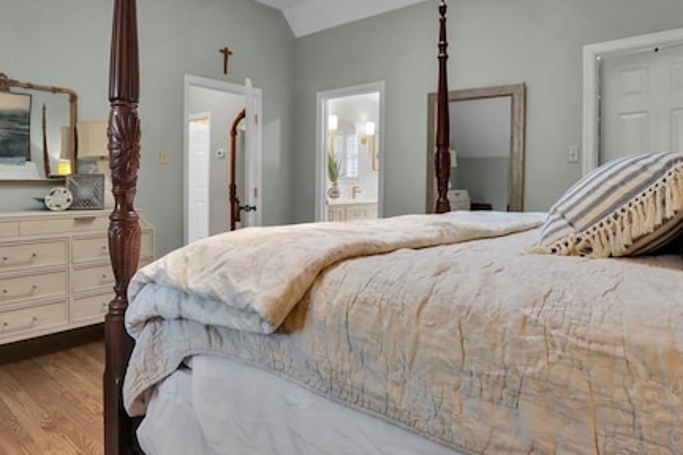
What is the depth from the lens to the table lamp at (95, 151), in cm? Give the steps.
Edge pixels: (92, 120), (93, 172)
Physical size across the view ≈ 37.3 cm
Size in the image = √((93 − 92)² + (172 − 120)²) = 52 px
Focal length ≈ 480 px
Distance from the camera = focal length × physical size ÷ size in the image = 480 × 37.3 ÷ 52 = 344.3 cm
